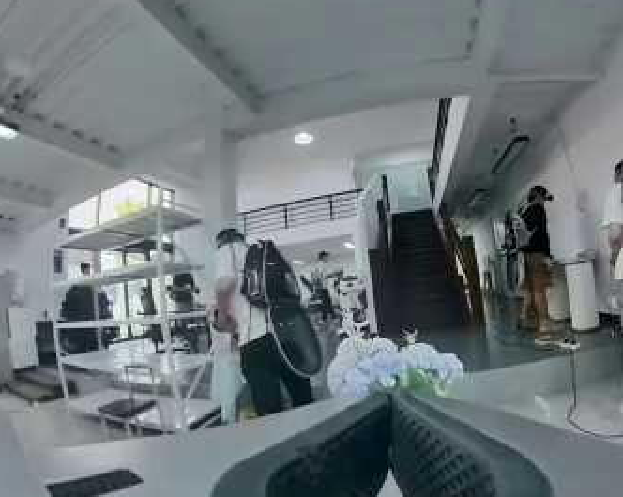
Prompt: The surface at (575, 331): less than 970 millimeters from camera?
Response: no

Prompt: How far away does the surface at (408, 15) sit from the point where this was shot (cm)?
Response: ~165.4 centimeters

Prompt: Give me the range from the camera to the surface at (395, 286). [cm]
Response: ~506.7 centimeters

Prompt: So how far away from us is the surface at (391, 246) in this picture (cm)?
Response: ~627.8 centimeters

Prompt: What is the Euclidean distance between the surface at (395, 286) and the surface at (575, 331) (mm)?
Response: ~3274 millimeters

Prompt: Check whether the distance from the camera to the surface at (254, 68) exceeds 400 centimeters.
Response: no

